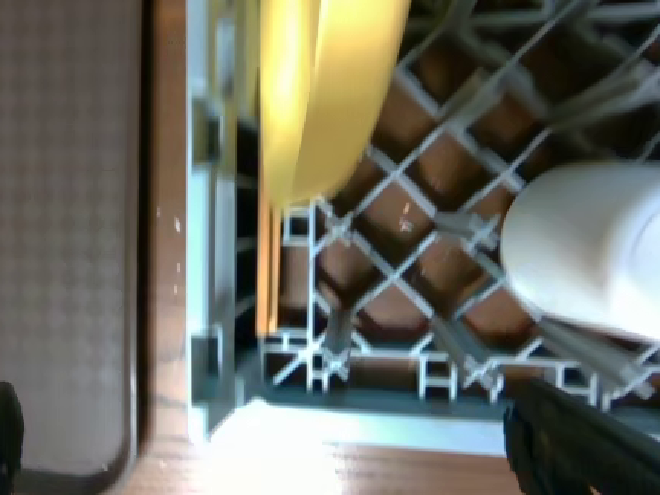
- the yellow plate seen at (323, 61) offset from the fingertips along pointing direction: 5.2 centimeters
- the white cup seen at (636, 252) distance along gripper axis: 7.1 centimeters
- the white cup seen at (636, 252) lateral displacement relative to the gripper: Right: 12.2 centimeters
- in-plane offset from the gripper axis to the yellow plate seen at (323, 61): Right: 1.5 centimeters and up: 6.1 centimeters
